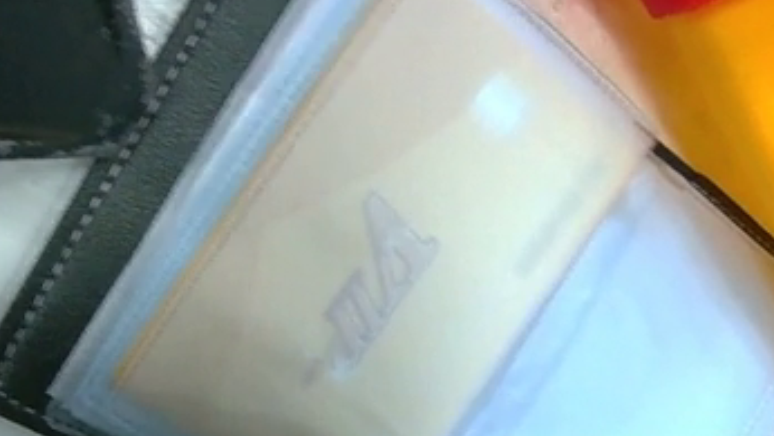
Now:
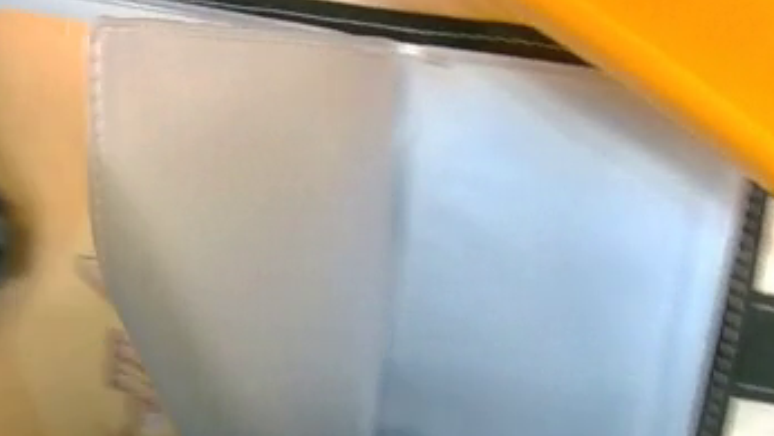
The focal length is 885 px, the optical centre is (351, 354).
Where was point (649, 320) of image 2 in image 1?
out of view
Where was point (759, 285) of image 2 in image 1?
out of view
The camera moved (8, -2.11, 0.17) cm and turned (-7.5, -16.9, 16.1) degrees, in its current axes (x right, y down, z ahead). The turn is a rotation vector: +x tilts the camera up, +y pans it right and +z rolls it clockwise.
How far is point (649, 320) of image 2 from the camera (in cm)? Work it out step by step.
Same point in image 1: out of view, so can't triangulate
Estimated depth ~ 16.5 cm
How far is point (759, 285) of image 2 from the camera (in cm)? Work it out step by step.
Same point in image 1: out of view, so can't triangulate
Estimated depth ~ 16.8 cm
